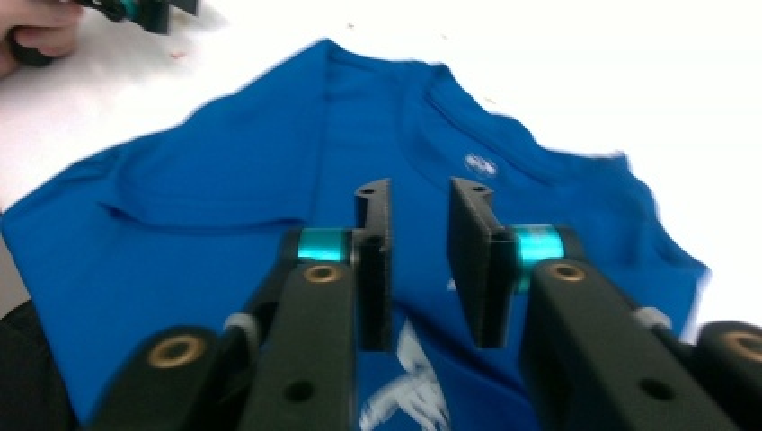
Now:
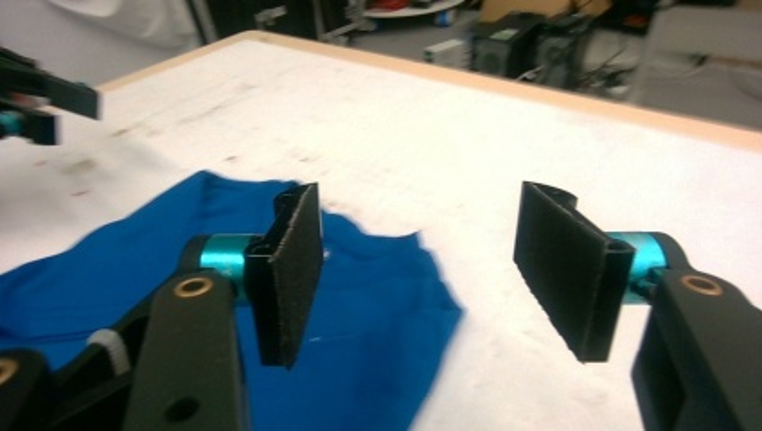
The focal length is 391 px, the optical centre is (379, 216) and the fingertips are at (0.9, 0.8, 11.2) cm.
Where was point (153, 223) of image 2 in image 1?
[271, 103]
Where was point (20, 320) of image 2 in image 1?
[139, 204]
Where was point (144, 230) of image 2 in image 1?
[261, 111]
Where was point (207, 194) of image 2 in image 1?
[331, 70]
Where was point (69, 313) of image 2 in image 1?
[188, 203]
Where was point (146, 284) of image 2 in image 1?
[261, 184]
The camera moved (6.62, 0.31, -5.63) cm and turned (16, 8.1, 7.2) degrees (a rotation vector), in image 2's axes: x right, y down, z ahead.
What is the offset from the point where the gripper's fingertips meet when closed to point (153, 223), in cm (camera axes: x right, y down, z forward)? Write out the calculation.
In image 1: (271, 103)
Lens distortion: small
With the camera's turn undone = (271, 103) rotated by (-16, -8.1, -7.2) degrees = (207, 230)
Shift in x = 207 - 153 = 54 px
Pixels from centre = 207 - 379 = -172 px
Depth = (focal length * move right - pixels from centre * move ahead) / shift = (391 * 6.62 - (-172) * (-5.63)) / 54 = (2588.42 - 968.36) / 54 = 1620.06 / 54 = 30.0 cm
Right of the camera: about -17.5 cm
Down from the camera: about 0.6 cm
Offset = (right, down, depth) - fingertips = (-17.5, 0.6, 30.0) - (0.9, 0.8, 11.2) = (-18.4, -0.2, 18.8) cm
Would the fingertips close on that exact spot? no
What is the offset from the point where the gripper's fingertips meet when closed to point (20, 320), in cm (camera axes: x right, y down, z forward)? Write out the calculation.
In image 1: (139, 204)
Lens distortion: small
With the camera's turn undone = (139, 204) rotated by (-16, -8.1, -7.2) degrees = (49, 360)
Shift in y = 360 - 320 = 40 px
Pixels from centre = 360 - 216 = 144 px
Depth = (focal length * move down - pixels from centre * move ahead) / shift = (391 * 0.31 - 144 * (-5.63)) / 40 = (121.21 - (-810.72)) / 40 = 931.93 / 40 = 23.3 cm
Right of the camera: about -21.6 cm
Down from the camera: about 6.3 cm
Offset = (right, down, depth) - fingertips = (-21.6, 6.3, 23.3) - (0.9, 0.8, 11.2) = (-22.5, 5.5, 12.1) cm
Would the fingertips close on that exact spot? no
